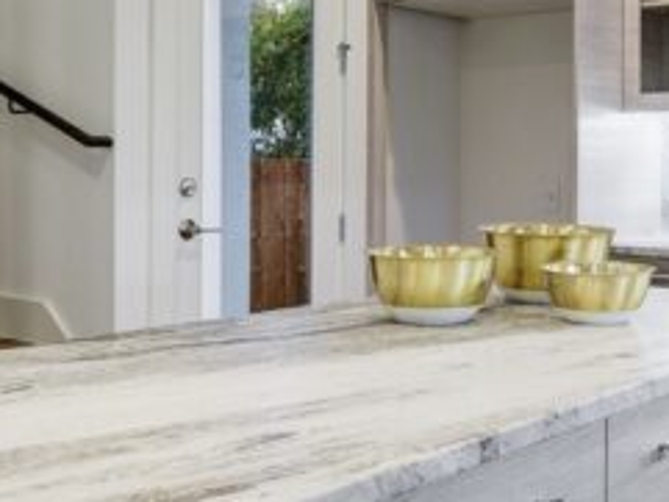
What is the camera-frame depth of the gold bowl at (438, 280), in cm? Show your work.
Opposite edges: (372, 283), (493, 280)
True span across the view ≈ 20.6 cm
Apparent span = √((493 − 372)² + (283 − 280)²) = 121 px
Focal length ≈ 1040 px
Distance from the camera = focal length × true span / apparent span = 1040 × 20.6 / 121 = 177.1 cm
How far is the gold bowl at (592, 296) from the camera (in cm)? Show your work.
Opposite edges: (546, 289), (650, 284)
True span across the view ≈ 17.8 cm
Apparent span = √((650 − 546)² + (289 − 284)²) = 104 px
Distance from the camera = focal length × true span / apparent span = 1040 × 17.8 / 104 = 178.0 cm
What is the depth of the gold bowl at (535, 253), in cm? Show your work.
Opposite edges: (483, 240), (613, 237)
True span across the view ≈ 25.1 cm
Apparent span = √((613 − 483)² + (240 − 237)²) = 130 px
Distance from the camera = focal length × true span / apparent span = 1040 × 25.1 / 130 = 200.8 cm
